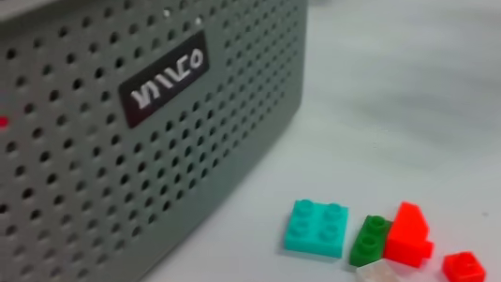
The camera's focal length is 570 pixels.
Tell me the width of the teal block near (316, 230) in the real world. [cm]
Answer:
3.1 cm
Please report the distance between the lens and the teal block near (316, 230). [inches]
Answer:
12.2 in
